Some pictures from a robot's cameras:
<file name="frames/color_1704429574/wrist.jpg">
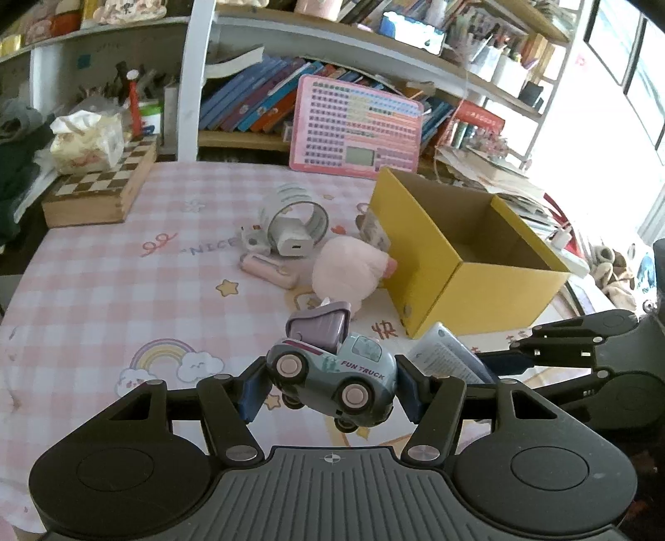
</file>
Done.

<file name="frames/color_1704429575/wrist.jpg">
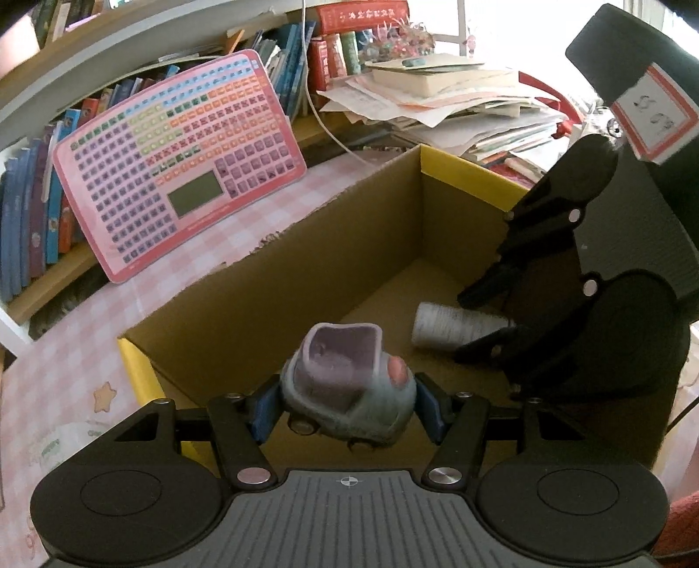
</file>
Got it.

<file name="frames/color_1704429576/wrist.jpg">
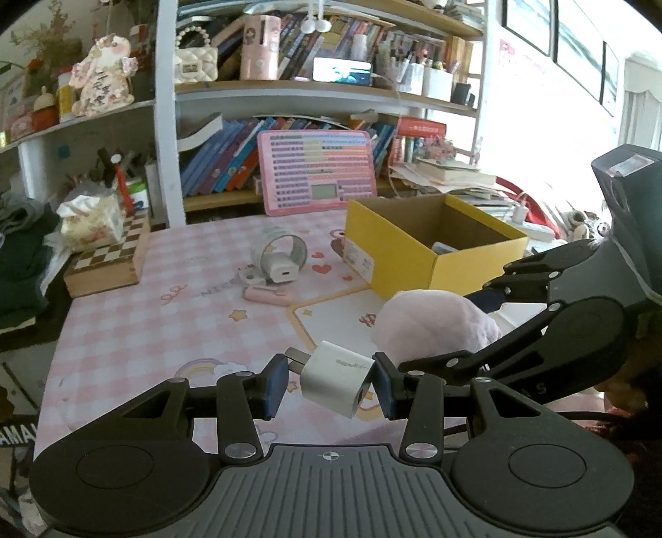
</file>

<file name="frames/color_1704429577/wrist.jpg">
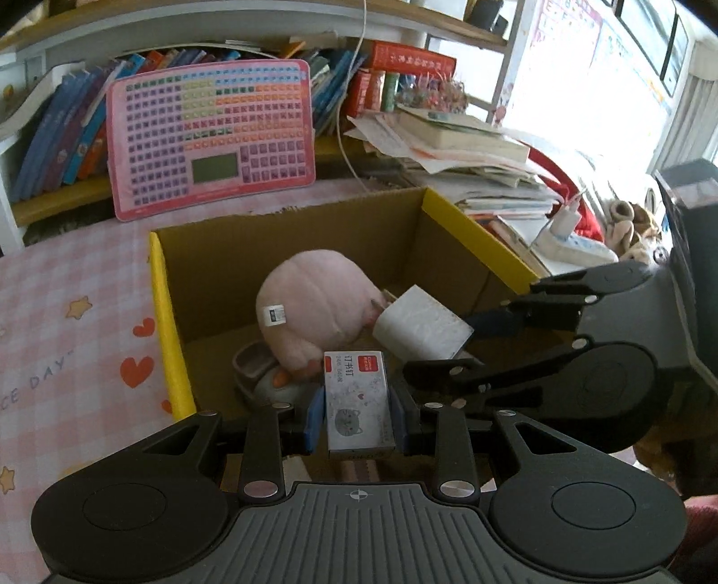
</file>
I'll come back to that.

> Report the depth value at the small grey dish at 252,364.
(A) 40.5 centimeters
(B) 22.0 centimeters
(B)
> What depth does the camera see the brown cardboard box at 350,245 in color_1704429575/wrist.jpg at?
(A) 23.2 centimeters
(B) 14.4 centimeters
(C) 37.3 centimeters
(A)
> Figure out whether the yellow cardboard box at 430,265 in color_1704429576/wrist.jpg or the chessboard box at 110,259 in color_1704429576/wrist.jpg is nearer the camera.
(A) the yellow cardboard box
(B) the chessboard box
(A)
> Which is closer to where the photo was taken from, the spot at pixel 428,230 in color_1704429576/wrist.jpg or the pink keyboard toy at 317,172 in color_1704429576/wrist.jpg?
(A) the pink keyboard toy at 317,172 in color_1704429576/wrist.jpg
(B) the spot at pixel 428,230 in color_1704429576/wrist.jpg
(B)
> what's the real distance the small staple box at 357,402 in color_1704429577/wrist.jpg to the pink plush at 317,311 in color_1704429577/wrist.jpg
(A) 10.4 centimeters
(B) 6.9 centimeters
(B)
